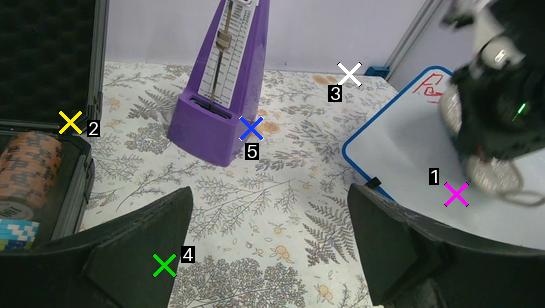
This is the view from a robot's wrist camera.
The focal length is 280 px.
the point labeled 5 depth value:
0.407 metres.
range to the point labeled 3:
0.780 metres.
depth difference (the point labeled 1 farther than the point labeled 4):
0.265 metres.
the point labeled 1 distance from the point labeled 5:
0.300 metres.
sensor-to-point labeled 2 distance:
0.267 metres.
